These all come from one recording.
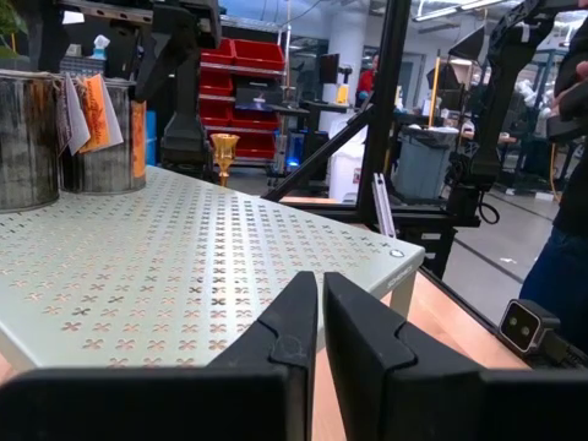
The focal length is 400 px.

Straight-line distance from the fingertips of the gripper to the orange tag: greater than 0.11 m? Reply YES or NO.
YES

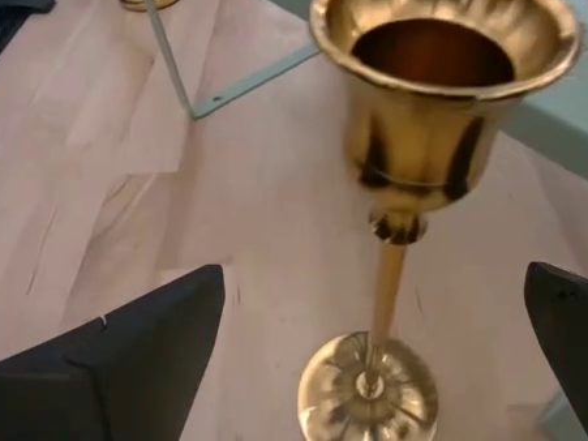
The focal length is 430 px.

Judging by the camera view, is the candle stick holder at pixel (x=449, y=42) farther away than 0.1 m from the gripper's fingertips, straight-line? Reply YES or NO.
NO

